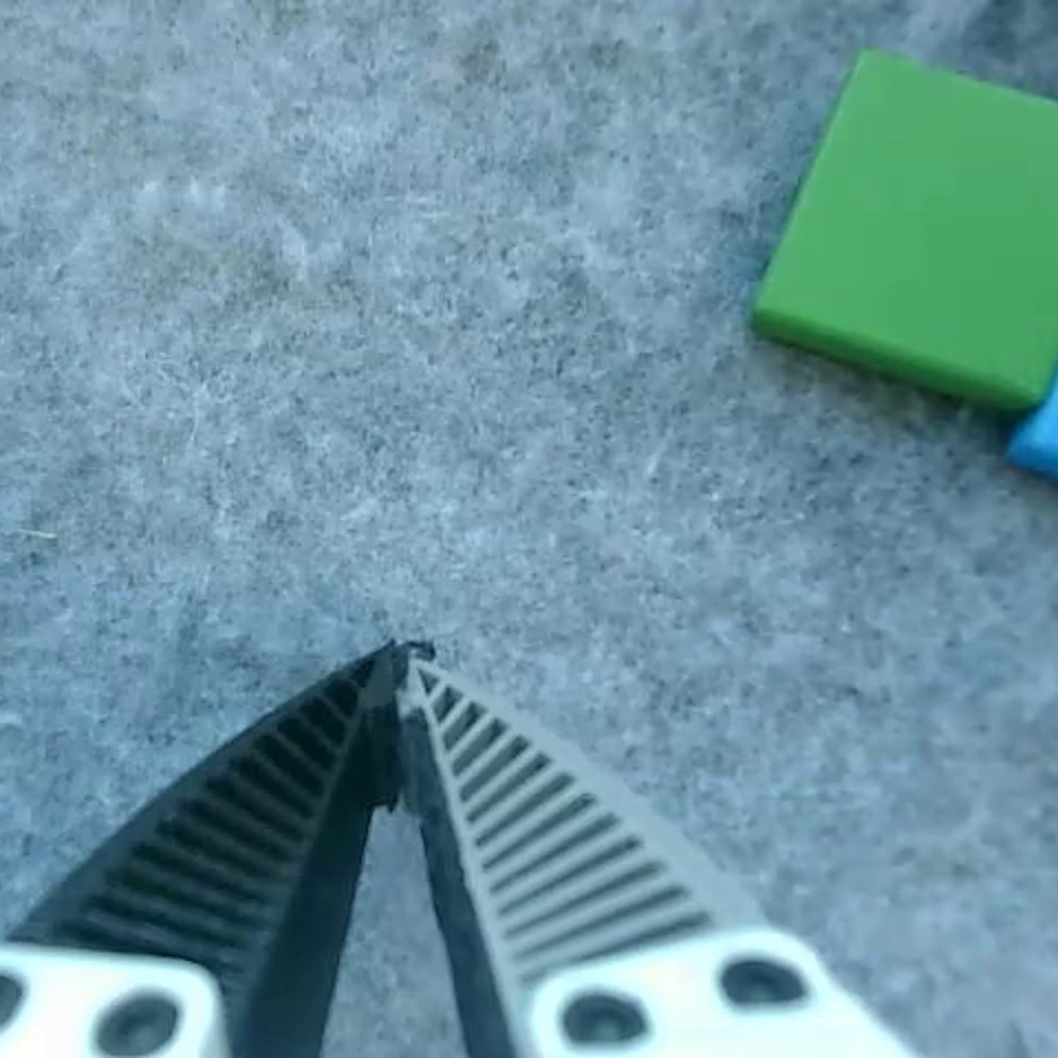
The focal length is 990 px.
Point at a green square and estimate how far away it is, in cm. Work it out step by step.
Pixel: (959, 203)
Edge pixels: (900, 376), (994, 86)
Size in pixels = sqrt((994 - 900)^2 + (376 - 86)^2) = 305 px
Real size: about 3.6 cm
Depth = focal length * real size / size in pixels = 990 * 3.6 / 305 = 11.7 cm
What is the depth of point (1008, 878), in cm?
12.1
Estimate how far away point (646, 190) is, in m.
0.13
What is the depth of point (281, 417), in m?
0.14
